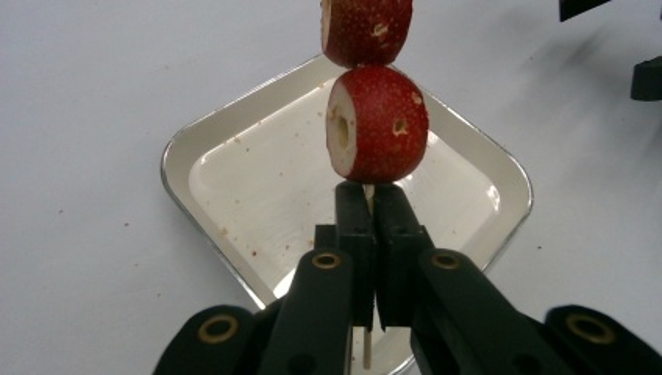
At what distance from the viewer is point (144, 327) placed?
0.141 m

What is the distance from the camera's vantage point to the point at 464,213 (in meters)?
0.184

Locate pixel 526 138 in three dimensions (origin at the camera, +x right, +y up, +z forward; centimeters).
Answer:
(12.8, 3.2, 22.1)

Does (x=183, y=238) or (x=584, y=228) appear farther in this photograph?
(x=584, y=228)

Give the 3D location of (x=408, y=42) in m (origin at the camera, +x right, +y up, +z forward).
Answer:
(0.059, 0.111, 0.260)

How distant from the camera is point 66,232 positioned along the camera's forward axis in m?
0.158

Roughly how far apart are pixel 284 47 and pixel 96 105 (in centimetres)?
12.4

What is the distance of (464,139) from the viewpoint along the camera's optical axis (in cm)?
19.9

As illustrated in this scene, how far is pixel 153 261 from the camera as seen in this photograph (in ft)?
0.510

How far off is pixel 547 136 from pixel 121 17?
30.5 centimetres

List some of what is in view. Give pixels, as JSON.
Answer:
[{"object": "thin wooden skewer", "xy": [366, 350]}]

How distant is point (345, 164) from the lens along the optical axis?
90mm

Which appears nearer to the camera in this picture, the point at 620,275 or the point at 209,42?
the point at 620,275

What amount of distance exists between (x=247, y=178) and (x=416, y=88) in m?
0.117

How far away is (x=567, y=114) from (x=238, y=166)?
22.7 cm

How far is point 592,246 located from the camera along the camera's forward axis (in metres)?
0.185

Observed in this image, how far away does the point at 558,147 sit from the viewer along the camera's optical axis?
22.0 centimetres

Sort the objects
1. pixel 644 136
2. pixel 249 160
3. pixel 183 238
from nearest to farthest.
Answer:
1. pixel 183 238
2. pixel 249 160
3. pixel 644 136
